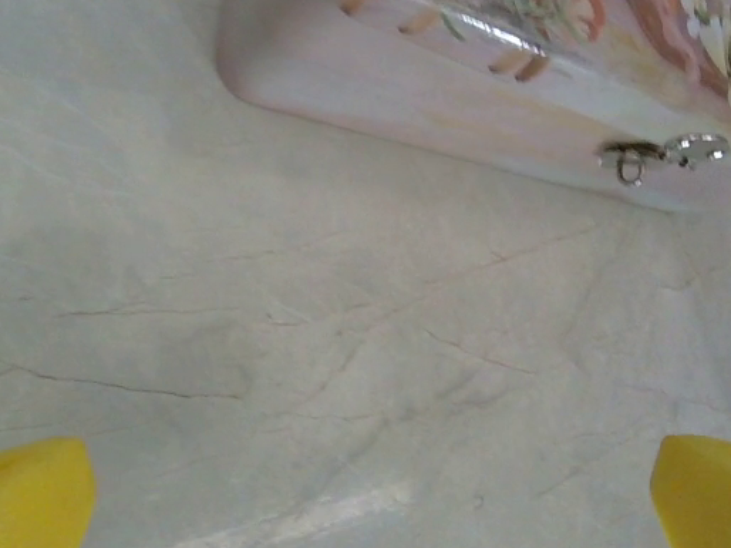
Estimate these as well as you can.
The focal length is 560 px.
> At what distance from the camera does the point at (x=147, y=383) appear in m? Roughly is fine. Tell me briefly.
The camera is 0.16 m from the point at (x=147, y=383).
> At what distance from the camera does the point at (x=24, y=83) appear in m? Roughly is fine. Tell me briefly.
The camera is 0.14 m from the point at (x=24, y=83).
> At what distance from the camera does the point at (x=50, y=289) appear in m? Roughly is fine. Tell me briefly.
The camera is 0.15 m from the point at (x=50, y=289).
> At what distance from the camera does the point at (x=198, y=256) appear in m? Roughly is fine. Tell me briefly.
The camera is 0.16 m from the point at (x=198, y=256).
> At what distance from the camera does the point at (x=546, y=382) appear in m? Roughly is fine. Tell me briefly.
The camera is 0.23 m from the point at (x=546, y=382).
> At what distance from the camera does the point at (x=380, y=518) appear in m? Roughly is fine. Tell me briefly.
The camera is 0.20 m from the point at (x=380, y=518).
